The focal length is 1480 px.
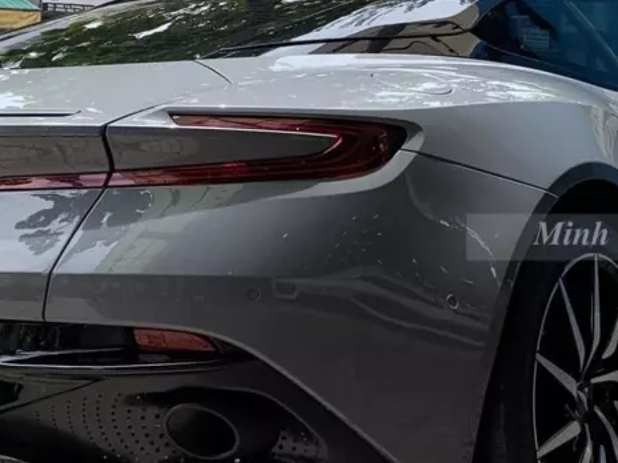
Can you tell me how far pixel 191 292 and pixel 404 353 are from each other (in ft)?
1.25

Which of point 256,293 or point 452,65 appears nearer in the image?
point 256,293

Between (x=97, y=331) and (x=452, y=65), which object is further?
(x=452, y=65)

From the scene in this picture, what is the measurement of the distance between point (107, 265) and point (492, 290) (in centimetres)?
69

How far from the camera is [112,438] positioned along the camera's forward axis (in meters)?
2.49

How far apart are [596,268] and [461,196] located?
0.50 metres

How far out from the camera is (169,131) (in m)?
2.46

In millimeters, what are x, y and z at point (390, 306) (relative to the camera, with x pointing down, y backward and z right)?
(126, -2463, 137)

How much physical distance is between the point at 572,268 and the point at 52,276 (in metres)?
1.04

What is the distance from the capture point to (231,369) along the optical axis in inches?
93.8

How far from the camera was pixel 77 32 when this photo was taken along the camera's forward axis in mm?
3534

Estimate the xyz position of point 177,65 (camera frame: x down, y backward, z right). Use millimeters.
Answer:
(-322, -2873, -255)

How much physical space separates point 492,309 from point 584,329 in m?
0.41

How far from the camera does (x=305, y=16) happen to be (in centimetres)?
325

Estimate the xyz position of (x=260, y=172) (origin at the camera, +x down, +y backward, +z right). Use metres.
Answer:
(-0.10, -2.46, -0.08)

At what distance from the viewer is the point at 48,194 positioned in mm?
2510

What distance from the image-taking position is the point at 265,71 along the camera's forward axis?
9.09 ft

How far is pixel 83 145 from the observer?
2.50 meters

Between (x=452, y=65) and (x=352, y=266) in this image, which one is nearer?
(x=352, y=266)

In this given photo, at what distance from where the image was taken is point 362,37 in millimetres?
3049

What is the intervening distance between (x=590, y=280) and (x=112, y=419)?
40.9 inches
